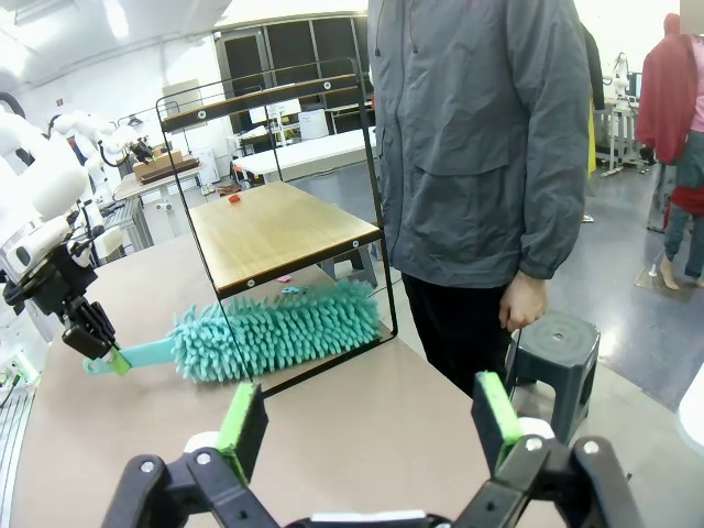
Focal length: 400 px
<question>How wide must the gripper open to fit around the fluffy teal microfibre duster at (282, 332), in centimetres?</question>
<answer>9.2 cm</answer>
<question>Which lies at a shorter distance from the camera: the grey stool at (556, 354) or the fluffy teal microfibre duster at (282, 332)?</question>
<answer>the fluffy teal microfibre duster</answer>
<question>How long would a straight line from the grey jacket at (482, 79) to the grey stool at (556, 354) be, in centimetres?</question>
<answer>84.1 cm</answer>
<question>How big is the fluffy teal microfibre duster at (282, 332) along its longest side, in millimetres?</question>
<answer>289 mm</answer>
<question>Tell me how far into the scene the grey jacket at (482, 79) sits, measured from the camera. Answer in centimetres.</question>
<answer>48.2 cm</answer>
